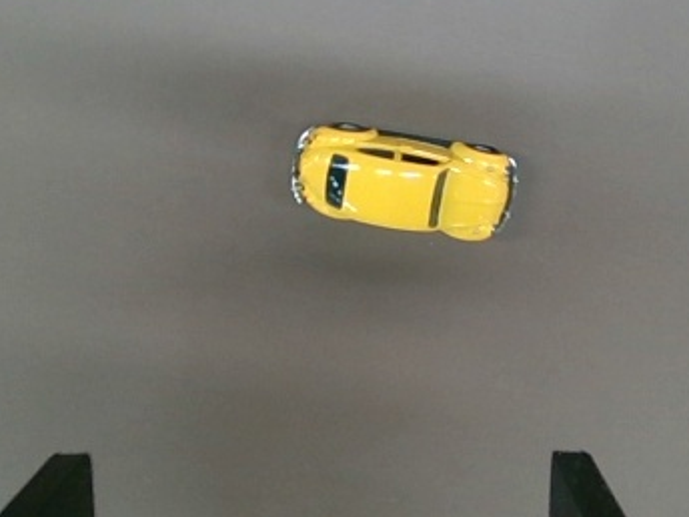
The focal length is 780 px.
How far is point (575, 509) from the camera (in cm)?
12.8
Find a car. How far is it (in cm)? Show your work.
Pixel: (401, 183)
Edge pixels: (293, 165), (511, 199)
Size in the image = sqrt((511 - 293)^2 + (199 - 165)^2) = 221 px
True size ≈ 10.9 cm
Distance = focal length * true size / size in the image = 780 * 10.9 / 221 = 38.5 cm
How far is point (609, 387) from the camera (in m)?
0.44
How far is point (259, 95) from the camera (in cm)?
39.4
